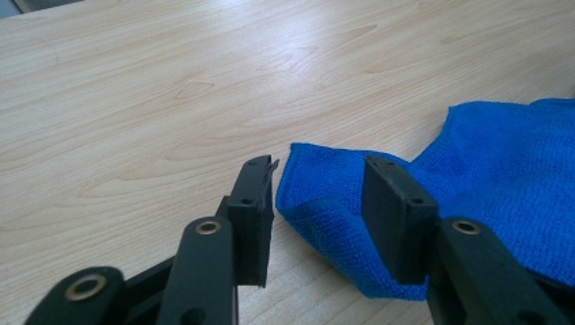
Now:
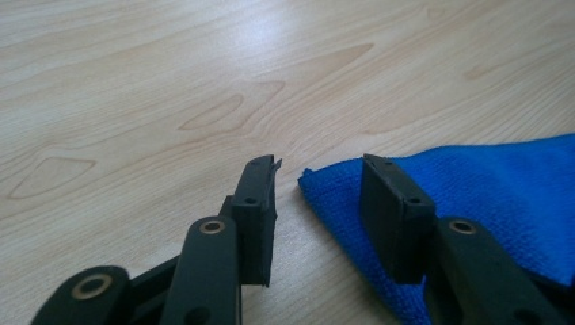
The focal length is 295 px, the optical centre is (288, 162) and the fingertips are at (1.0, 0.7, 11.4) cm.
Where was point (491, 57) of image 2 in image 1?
[464, 30]
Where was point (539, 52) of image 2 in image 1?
[503, 26]
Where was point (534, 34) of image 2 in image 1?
[502, 15]
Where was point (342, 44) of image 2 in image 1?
[355, 26]
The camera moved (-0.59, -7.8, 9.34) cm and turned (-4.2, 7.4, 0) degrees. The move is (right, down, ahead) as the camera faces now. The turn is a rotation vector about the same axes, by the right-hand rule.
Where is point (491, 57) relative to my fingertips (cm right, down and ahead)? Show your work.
Match in image 1: (464, 30)
Lens distortion: small
Corrected for the turn = (464, 30) rotated by (4.2, -7.4, 0) degrees = (421, 13)
Disparity in x = 421 − 491 = -70 px
Pixels from centre = 421 − 288 = 133 px
Depth = (focal length × move right − pixels from centre × move ahead) / disparity = (295 × (-0.59) − 133 × 9.34) / (-70) = (-174.05 − 1242.22) / (-70) = -1416.27 / (-70) = 20.2 cm
Right of the camera ≈ 14.1 cm
Down from the camera ≈ -7.2 cm
From the fingertips = (right, down, depth) − fingertips = (14.1, -7.2, 20.2) − (1.0, 0.7, 11.4) = (13.1, -7.9, 8.8) cm
Between the fingers? no
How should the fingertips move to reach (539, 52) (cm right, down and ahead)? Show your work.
Match in image 1: (503, 26)
Lens distortion: small
Corrected for the turn = (503, 26) rotated by (4.2, -7.4, 0) degrees = (456, 11)
Disparity in x = 456 − 539 = -83 px
Pixels from centre = 456 − 288 = 168 px
Depth = (focal length × move right − pixels from centre × move ahead) / disparity = (295 × (-0.59) − 168 × 9.34) / (-83) = (-174.05 − 1569.12) / (-83) = -1743.17 / (-83) = 21.0 cm
Right of the camera = (x − centre x) × depth / focal length = (539 − 288) × 21.0 / 295 = 17.9 cm
Down from the camera = (y − centre y) × depth / focal length = (52 − 162) × 21.0 / 295 = -7.8 cm
From the fingertips = (right, down, depth) − fingertips = (17.9, -7.8, 21.0) − (1.0, 0.7, 11.4) = (16.9, -8.5, 9.6) cm
Between the fingers? no
